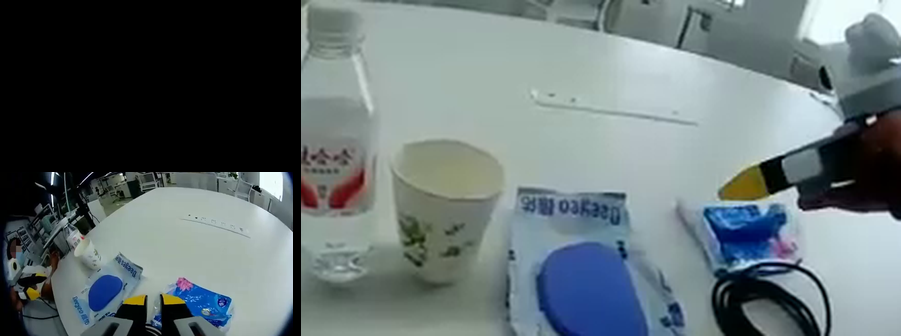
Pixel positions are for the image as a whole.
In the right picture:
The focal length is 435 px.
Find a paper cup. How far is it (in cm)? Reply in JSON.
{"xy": [445, 207], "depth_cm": 24.5}
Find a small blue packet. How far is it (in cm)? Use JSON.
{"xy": [742, 234], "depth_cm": 40.1}
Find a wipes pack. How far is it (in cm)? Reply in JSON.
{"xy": [591, 298], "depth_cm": 29.8}
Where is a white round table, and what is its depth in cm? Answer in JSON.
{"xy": [499, 316], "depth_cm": 27.8}
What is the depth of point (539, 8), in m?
2.673
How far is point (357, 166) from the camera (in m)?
0.222
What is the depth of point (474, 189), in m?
0.282
